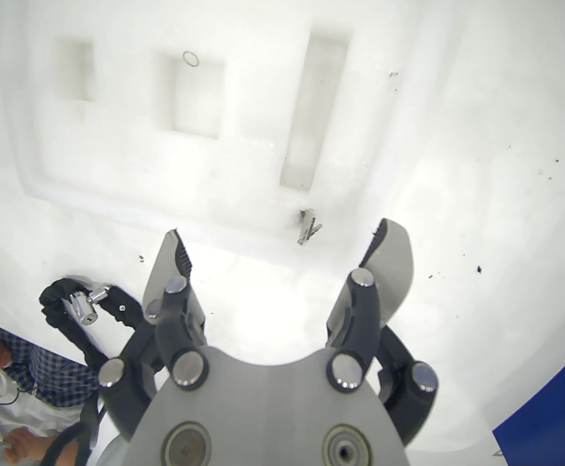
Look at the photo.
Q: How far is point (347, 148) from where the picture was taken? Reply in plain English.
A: It's about 0.138 m away.
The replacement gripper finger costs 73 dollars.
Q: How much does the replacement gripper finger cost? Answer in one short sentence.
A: It costs 73 dollars.
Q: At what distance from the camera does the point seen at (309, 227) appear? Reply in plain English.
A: Its depth is about 0.156 m.
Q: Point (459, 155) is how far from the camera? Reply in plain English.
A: The camera is 0.154 m from point (459, 155).
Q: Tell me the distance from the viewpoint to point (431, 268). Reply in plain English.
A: It's 0.194 m away.
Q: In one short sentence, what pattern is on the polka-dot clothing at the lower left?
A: The clothing is checked, not polka-dot.
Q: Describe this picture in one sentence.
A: A robot gripper with two open fingers is held over a white surface with a shallow recessed tray, a thin ring and a small metallic object, while part of a person shows at the lower left.
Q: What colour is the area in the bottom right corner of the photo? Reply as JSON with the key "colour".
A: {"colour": "blue"}
